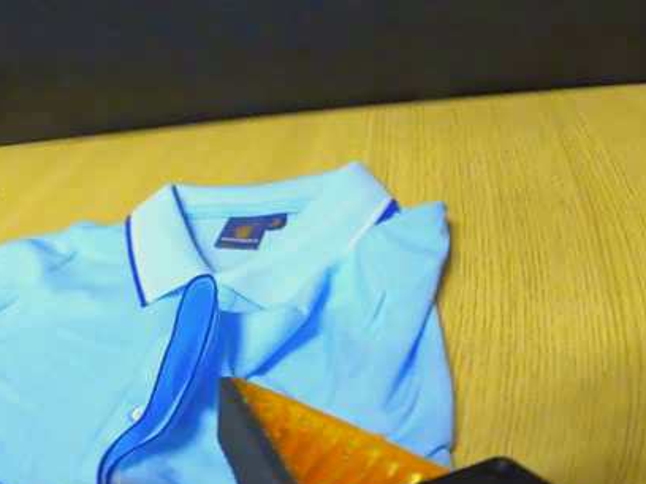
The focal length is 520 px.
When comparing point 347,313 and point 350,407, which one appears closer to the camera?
point 350,407

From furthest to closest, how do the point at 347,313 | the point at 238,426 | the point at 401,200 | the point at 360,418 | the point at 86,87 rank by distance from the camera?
the point at 86,87, the point at 401,200, the point at 347,313, the point at 360,418, the point at 238,426

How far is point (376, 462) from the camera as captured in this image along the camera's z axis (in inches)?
4.31

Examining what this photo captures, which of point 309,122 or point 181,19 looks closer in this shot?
point 181,19

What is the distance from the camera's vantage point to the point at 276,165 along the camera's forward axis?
380 mm

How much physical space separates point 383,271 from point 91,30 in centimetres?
34.2

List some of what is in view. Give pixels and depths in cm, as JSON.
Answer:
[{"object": "shirt", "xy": [374, 321], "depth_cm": 23.8}]

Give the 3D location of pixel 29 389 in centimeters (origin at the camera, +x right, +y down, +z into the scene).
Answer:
(-14.1, 9.3, 22.0)

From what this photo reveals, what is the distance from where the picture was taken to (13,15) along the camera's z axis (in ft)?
1.173

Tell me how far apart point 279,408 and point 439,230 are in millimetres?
169

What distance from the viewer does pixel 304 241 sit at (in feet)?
0.925

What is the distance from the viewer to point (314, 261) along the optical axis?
0.886ft

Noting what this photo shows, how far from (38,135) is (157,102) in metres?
0.151

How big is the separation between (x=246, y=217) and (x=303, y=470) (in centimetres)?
23.2

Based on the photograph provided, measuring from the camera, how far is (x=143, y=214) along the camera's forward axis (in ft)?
1.041

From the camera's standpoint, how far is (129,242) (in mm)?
302

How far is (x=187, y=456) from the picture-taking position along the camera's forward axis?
0.183 metres

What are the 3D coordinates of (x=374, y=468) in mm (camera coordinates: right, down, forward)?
(17, 57, 106)
